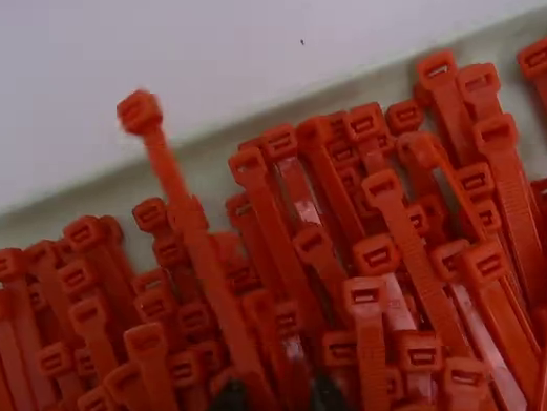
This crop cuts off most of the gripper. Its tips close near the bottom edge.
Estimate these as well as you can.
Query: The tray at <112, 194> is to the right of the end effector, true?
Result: No
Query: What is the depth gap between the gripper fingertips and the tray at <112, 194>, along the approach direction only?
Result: 4.6 centimeters
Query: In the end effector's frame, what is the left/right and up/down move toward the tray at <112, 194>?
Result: Left 4.9 centimeters, then up 3.4 centimeters
